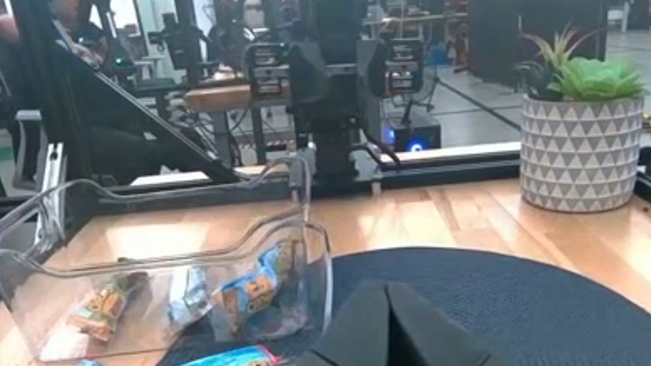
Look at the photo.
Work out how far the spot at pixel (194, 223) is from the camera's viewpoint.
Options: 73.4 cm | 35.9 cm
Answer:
73.4 cm
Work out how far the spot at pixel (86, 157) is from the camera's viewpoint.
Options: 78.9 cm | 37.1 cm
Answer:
78.9 cm
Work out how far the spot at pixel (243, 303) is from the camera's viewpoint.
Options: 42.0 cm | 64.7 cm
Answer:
42.0 cm
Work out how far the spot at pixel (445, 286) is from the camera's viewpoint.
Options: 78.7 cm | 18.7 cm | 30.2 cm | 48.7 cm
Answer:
48.7 cm
